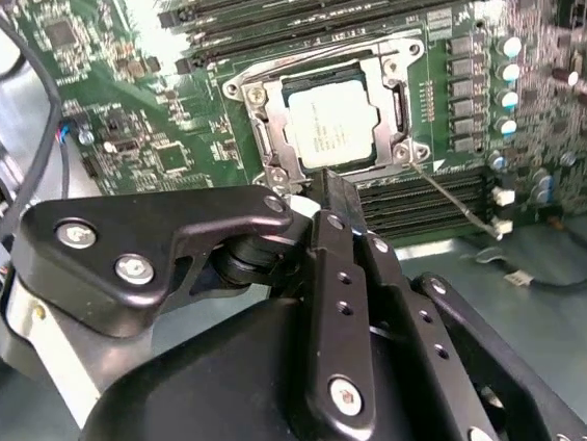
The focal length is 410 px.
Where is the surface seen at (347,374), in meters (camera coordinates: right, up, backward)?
(0.009, -0.025, -0.065)

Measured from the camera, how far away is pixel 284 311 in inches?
3.30

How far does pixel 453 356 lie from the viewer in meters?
0.08

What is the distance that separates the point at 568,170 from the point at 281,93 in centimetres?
17.2

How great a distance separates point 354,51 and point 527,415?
0.564 feet

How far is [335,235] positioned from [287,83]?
12.3 cm

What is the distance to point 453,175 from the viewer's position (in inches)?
9.28

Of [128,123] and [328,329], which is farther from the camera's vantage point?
[128,123]

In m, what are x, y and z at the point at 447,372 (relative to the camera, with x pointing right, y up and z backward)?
(0.029, -0.028, -0.076)

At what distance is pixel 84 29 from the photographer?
0.661 feet

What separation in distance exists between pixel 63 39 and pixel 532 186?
267 millimetres

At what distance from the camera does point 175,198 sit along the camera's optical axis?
0.10 meters

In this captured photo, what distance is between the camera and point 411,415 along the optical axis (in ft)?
0.24

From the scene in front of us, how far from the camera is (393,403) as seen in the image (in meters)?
0.07

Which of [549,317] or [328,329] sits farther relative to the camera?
[549,317]

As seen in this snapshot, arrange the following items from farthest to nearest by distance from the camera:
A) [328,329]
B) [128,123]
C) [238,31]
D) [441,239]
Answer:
[441,239], [128,123], [238,31], [328,329]

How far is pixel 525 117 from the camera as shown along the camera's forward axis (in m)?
0.22

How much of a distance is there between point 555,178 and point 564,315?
0.08 m

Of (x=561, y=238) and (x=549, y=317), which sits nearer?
(x=549, y=317)

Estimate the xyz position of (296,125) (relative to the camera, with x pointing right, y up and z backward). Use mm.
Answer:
(2, 50, -216)

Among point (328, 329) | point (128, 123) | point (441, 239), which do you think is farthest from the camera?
point (441, 239)

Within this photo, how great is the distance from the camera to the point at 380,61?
201mm
